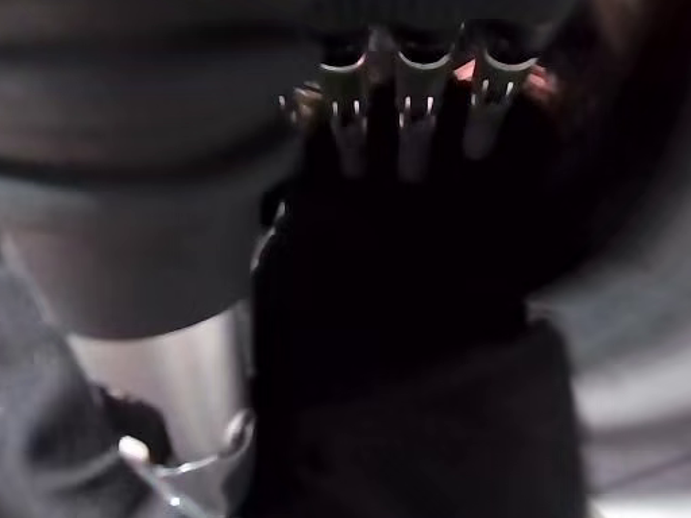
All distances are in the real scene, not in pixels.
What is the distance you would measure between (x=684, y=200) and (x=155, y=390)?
150 mm

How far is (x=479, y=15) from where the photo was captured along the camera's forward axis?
0.217 feet

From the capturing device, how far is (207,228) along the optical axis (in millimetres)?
67

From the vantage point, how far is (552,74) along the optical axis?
0.142 meters

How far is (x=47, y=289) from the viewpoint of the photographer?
0.070 m

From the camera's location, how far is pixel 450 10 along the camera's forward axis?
64 millimetres

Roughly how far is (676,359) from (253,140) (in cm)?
14.9

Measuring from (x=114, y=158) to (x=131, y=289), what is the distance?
2.4cm

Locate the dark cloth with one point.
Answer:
(420, 471)

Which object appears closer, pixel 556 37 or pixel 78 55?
pixel 78 55

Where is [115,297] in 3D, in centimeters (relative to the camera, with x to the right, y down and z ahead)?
(-3.7, 0.6, 7.0)

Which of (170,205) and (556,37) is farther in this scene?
(556,37)

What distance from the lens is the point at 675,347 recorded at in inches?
5.26

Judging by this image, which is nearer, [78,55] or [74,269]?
[78,55]

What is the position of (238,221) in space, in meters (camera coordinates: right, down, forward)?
(-0.017, -0.006, 0.069)

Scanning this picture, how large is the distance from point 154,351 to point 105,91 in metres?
0.049

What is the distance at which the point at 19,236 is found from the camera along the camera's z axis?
6.2 centimetres

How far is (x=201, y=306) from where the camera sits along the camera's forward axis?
0.078 meters
